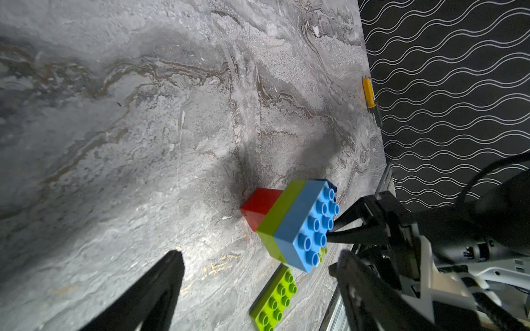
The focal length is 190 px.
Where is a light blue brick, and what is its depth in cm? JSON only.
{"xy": [301, 238], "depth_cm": 13.3}
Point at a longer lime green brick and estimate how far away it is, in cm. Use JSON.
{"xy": [275, 300], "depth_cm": 20.1}
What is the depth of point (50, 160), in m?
0.102
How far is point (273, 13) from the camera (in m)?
0.248
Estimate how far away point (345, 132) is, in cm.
39.9
